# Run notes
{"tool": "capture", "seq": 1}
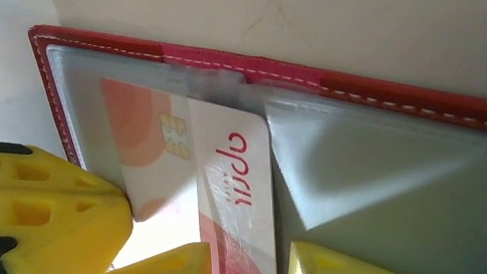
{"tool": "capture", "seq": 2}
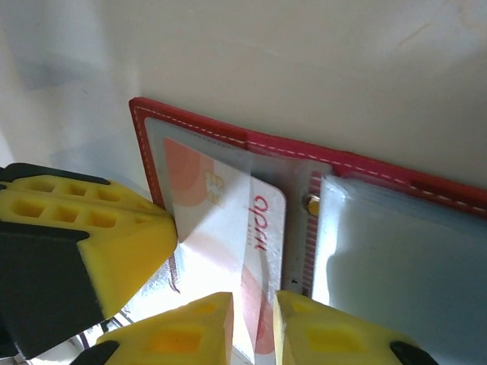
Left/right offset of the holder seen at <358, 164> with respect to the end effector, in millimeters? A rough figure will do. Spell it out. twenty-three millimetres right
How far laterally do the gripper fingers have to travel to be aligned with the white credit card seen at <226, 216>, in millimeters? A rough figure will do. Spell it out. nine millimetres left
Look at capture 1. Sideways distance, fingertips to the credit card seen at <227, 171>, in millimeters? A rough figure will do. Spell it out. six millimetres left
